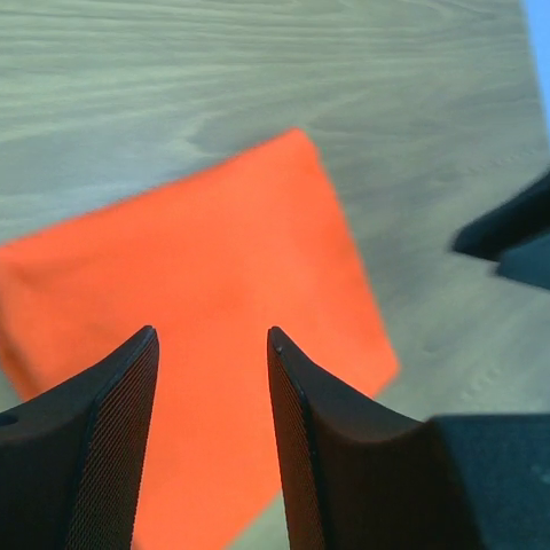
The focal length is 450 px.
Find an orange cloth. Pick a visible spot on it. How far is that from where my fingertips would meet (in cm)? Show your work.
Where the fingertips would meet: at (211, 330), depth ~ 14.9 cm
Orange cloth: at (240, 249), depth ~ 27.7 cm
Ahead = object depth - fingertip depth = 27.7 - 14.9 = 12.8 cm
Right of the fingertips ~ 1.3 cm
Down from the fingertips ~ -3.6 cm
Total distance = sqrt(ahead**2 + right**2 + down**2) = sqrt(12.8**2 + 1.3**2 + (-3.6)**2) = 13.4 cm
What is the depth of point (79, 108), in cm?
25.1
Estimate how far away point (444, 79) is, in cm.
46.4
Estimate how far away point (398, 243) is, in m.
0.402
